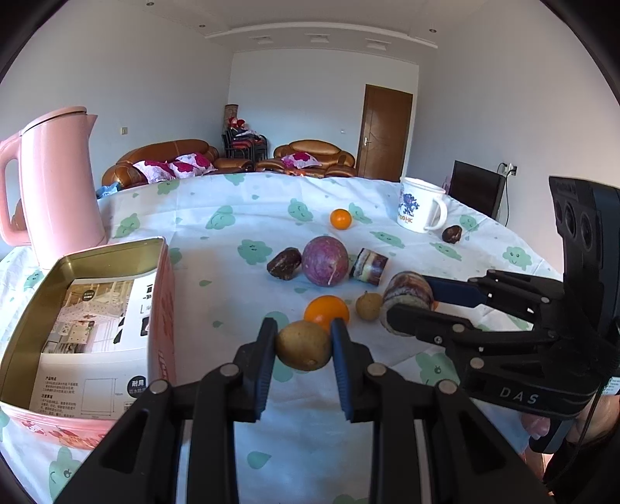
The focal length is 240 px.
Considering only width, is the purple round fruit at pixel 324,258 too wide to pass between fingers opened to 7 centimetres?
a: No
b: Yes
a: No
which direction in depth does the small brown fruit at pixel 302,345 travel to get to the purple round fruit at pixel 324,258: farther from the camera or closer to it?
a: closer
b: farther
b: farther
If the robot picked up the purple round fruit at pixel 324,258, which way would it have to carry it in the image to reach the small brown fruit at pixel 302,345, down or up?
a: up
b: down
b: down
